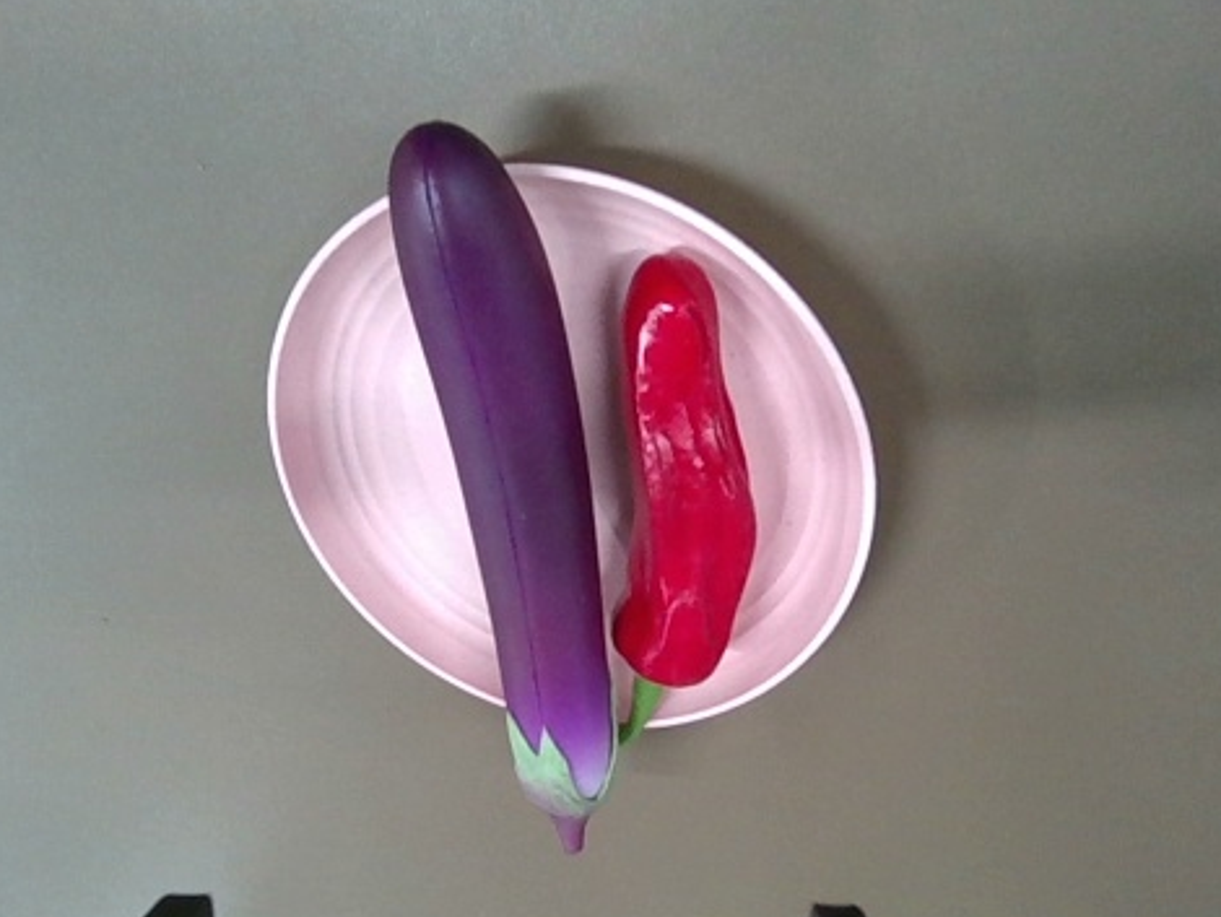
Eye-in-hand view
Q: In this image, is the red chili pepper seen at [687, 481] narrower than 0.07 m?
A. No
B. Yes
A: B. Yes
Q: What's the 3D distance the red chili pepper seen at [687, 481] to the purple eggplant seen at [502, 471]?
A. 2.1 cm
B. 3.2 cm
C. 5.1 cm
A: C. 5.1 cm
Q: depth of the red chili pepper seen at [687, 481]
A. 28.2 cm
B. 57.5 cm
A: A. 28.2 cm
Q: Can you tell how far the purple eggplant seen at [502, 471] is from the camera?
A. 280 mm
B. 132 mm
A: A. 280 mm
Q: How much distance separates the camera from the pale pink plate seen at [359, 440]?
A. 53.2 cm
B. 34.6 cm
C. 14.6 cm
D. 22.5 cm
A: B. 34.6 cm
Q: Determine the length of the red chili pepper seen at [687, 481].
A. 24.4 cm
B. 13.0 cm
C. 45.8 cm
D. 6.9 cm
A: B. 13.0 cm
